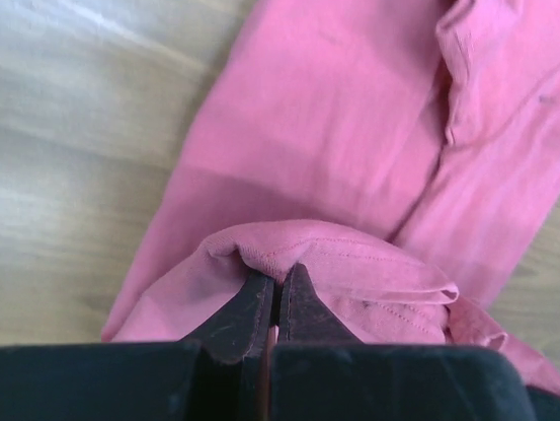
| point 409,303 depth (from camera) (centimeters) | 19.2 |
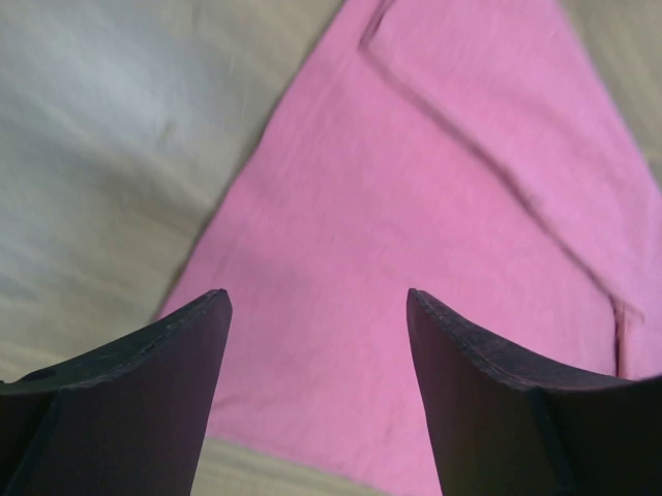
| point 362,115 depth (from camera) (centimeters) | 24.5 |
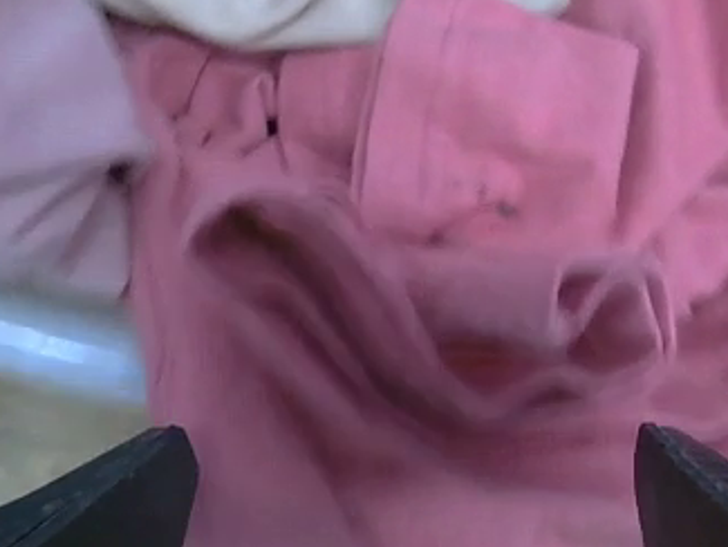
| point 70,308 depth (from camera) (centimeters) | 18.0 |
